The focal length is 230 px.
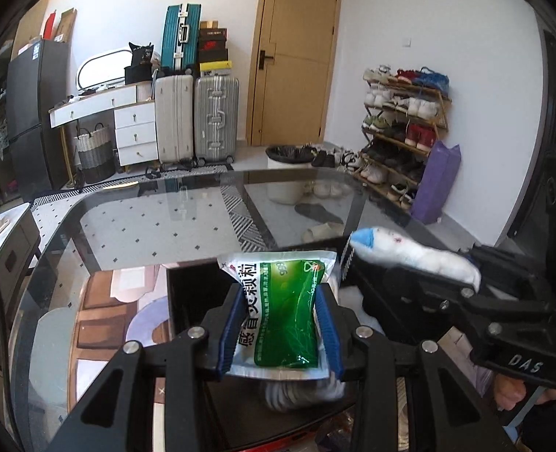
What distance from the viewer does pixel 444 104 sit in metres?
1.039

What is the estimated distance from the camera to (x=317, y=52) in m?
1.868

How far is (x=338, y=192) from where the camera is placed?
0.463 meters

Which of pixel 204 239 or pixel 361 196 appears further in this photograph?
pixel 361 196

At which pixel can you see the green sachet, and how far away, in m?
(282, 317), 0.113 m

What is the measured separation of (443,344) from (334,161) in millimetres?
1881

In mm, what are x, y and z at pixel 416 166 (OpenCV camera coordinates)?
(965, -425, 1325)

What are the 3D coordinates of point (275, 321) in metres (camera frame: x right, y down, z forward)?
(-0.001, 0.050, 0.112)

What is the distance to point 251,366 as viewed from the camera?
0.096m

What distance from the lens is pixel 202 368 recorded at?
0.062 m

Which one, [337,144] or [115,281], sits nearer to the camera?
[115,281]

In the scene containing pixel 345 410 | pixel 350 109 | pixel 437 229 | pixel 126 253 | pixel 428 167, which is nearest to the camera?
pixel 345 410

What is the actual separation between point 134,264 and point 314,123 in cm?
256.0

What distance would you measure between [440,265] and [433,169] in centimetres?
136.1

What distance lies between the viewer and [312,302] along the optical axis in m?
0.118

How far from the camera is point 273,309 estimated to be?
114mm

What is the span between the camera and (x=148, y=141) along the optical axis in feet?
4.765

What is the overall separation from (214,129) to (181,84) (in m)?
0.454
